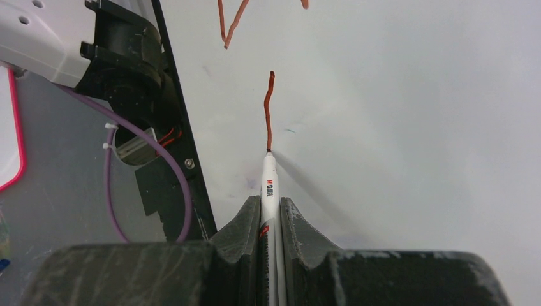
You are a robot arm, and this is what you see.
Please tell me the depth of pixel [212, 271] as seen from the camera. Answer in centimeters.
~4 cm
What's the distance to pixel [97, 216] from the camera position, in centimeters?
~37 cm
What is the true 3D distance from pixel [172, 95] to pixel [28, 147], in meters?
~0.31 m
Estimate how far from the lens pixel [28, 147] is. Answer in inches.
~17 in
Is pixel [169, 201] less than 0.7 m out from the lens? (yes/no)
yes
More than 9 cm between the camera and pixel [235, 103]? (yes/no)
yes
